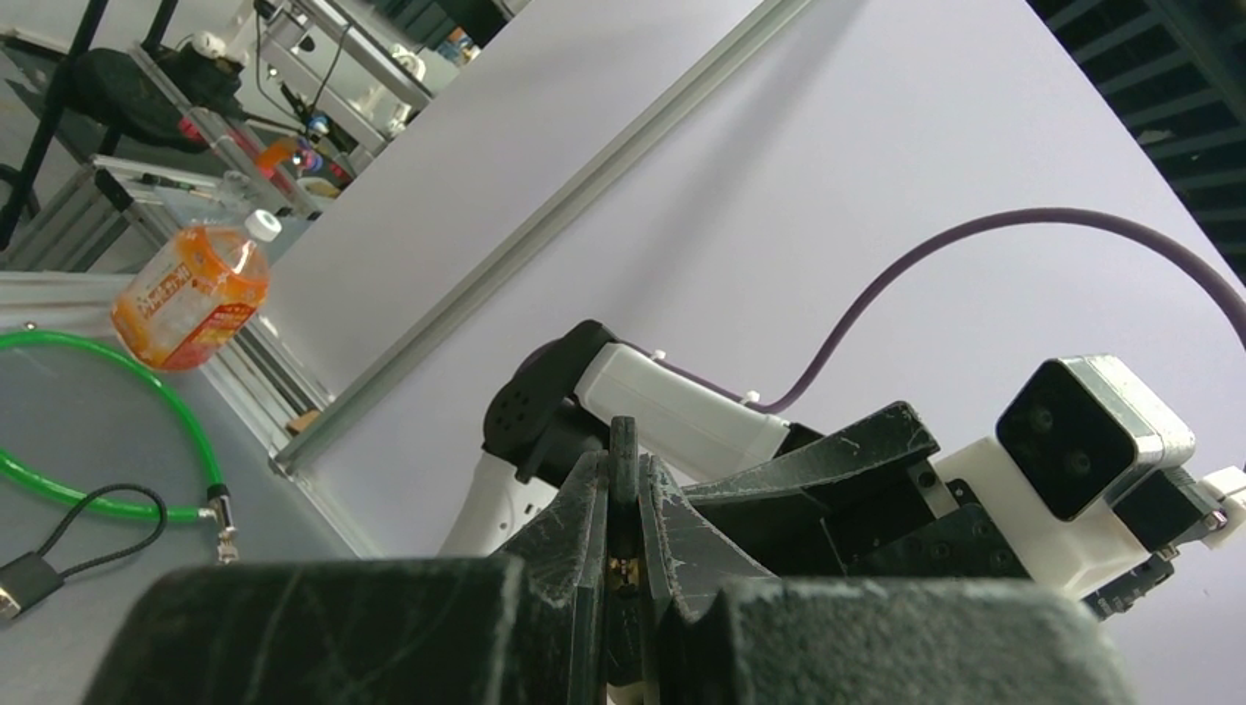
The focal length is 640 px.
<question>The length of the orange bottle at (196, 293) is what? Use inches. Tell me briefly.</question>
<answer>It's 8.0 inches long.</answer>
